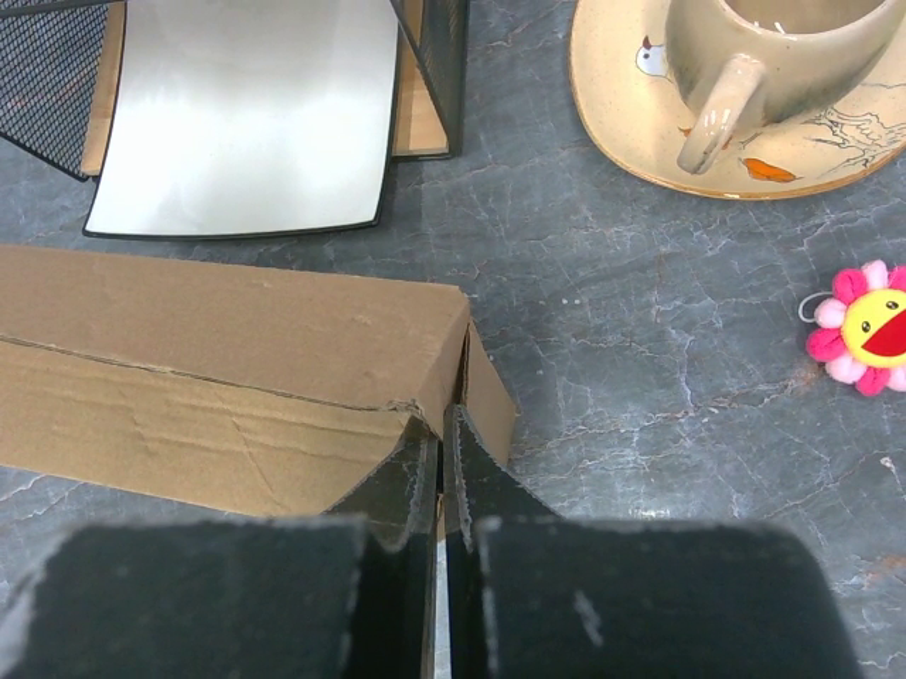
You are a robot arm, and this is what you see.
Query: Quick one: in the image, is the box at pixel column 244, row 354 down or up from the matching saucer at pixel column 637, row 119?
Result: Down.
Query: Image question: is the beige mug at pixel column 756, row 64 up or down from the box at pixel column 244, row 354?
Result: Up.
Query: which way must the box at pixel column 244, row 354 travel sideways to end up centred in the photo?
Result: Right.
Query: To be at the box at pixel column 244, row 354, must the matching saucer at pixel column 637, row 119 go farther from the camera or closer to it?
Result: Closer.
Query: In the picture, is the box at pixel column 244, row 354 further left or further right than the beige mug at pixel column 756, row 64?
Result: Left.
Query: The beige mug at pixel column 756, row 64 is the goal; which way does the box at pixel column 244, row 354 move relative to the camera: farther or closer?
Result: Farther.
